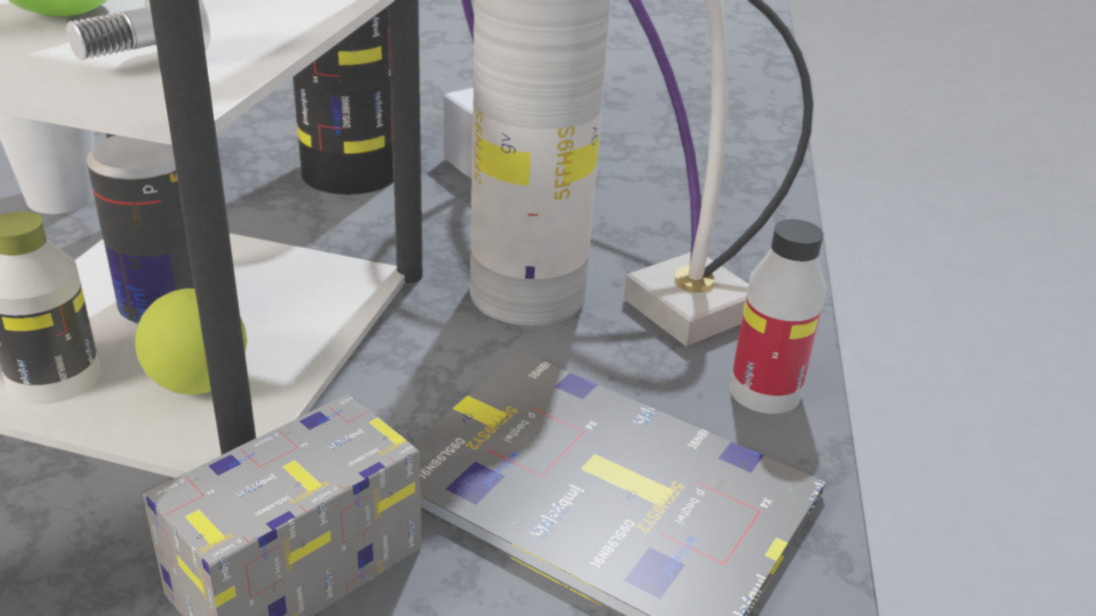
**Guess how far the bottle near (780, 320) is from the lens. Use centimeters. Number only.**
65.8

**From pixel (104, 156), how far is the bottle near (780, 320) (centimeters)? Number only.**
44.2

**How far does the camera sit from the book near (611, 494) (centimeters)? Number only.**
61.0

**Tell me how far it is between the book near (611, 494) and the can near (139, 222). Use centimeters. Number only.**
34.8

**ok so pixel (532, 245) and the box near (288, 517), which one is further away from the camera in this shot**
pixel (532, 245)

